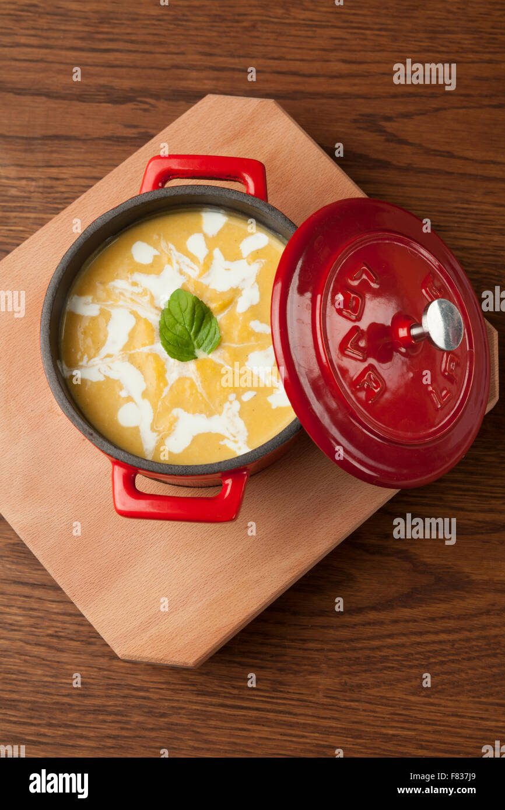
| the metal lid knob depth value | 33.8 cm |
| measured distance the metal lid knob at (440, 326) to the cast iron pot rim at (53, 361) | 15.8 cm |
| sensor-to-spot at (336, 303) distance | 35.7 cm |
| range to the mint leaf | 39.5 cm |
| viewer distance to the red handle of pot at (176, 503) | 37.2 cm |
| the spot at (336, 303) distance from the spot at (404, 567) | 16.2 cm |
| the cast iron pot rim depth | 37.5 cm |
